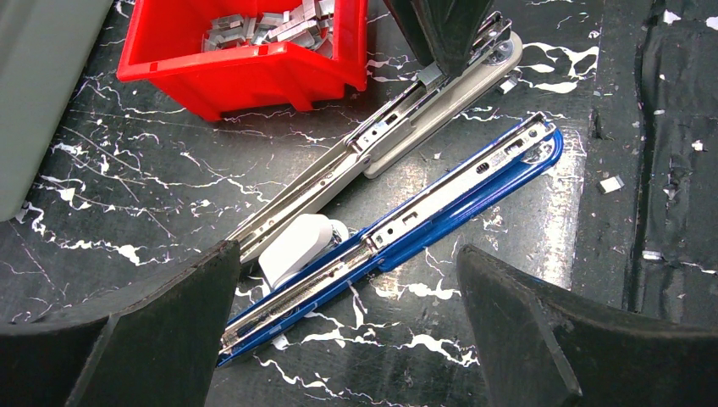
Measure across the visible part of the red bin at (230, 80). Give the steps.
True size ≈ 18.5 cm
Edges: (120, 60), (366, 60)
Size in pixels = 366 − 120 = 246 px
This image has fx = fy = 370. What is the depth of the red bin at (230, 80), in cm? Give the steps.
Distance from the camera = focal length × true size ÷ size in pixels = 370 × 18.5 ÷ 246 = 27.8 cm
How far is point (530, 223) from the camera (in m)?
0.241
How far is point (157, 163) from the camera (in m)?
0.342
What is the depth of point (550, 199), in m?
0.242
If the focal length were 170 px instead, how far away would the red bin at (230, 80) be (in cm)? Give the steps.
Distance from the camera = focal length × true size ÷ size in pixels = 170 × 18.5 ÷ 246 = 12.8 cm
